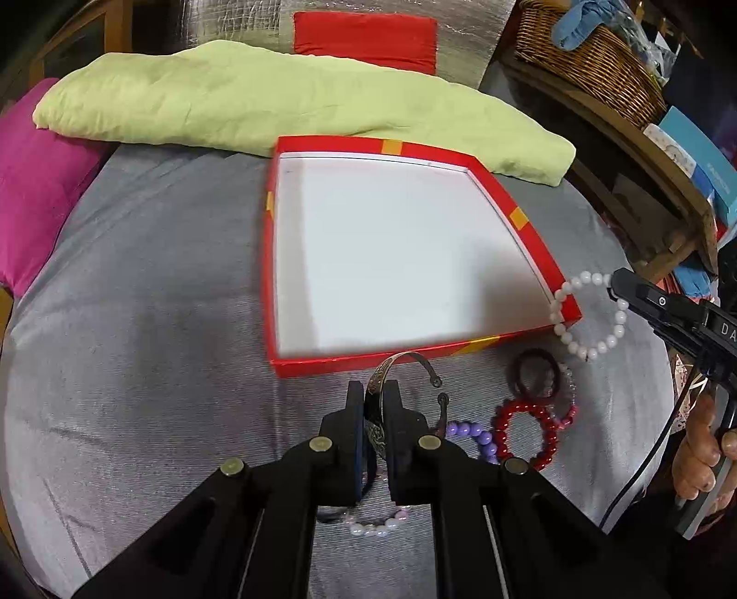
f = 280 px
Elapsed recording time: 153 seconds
What's the 3D distance the spot at (566, 446) to the green cushion at (276, 101)?
Answer:
45.3 centimeters.
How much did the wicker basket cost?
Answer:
I can't tell the basket's price from a photo.
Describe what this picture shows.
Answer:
Two black grippers hold bracelets over a grey cloth surface, with more bracelets lying near a shallow red-edged box with a white inside, and pillows and a wicker basket around it.
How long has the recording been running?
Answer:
The recording has been running for 153 seconds.
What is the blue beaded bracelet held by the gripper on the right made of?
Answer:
The beaded bracelet held by the gripper on the right is white, not blue, and I can't tell what it's made of.
how much behind the spot at (284, 355) is the spot at (360, 114)
Answer:
11.5 centimeters.
